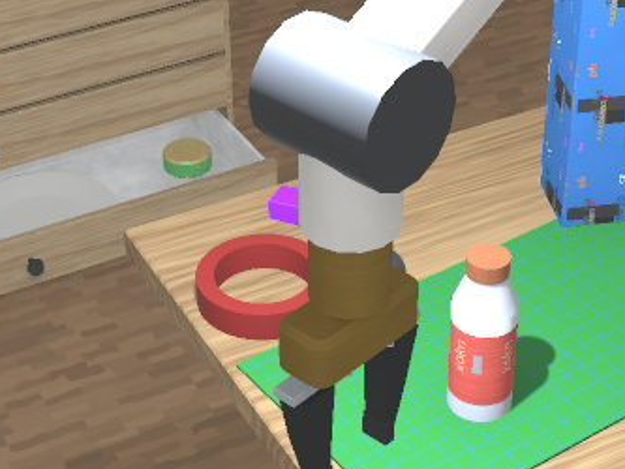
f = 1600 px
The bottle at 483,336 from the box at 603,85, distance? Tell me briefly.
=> The distance from the bottle at 483,336 to the box at 603,85 is 0.27m.
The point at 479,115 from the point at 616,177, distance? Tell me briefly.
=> The distance from the point at 479,115 to the point at 616,177 is 1.67m.
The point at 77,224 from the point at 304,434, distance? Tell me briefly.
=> The distance from the point at 77,224 to the point at 304,434 is 1.71m.
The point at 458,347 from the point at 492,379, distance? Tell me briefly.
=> The distance from the point at 458,347 to the point at 492,379 is 0.03m.
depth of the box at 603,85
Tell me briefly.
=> Seen from the camera, the box at 603,85 lies at a depth of 1.24m.
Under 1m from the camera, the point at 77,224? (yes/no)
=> no
